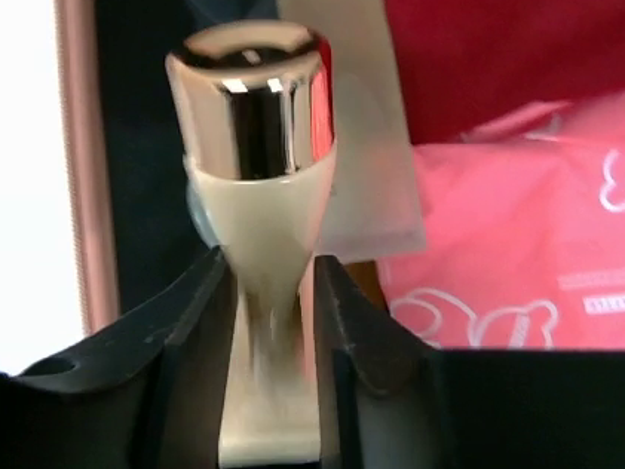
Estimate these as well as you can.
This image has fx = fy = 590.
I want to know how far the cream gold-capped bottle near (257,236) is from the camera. 12.5 cm.
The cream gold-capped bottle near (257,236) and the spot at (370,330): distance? 4.1 cm.
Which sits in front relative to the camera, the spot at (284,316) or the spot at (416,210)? The spot at (284,316).
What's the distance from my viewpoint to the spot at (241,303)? 14.1 cm.
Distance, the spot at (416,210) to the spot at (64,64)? 14.1 cm.
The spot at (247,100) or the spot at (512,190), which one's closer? The spot at (247,100).
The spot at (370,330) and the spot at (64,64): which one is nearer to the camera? The spot at (370,330).
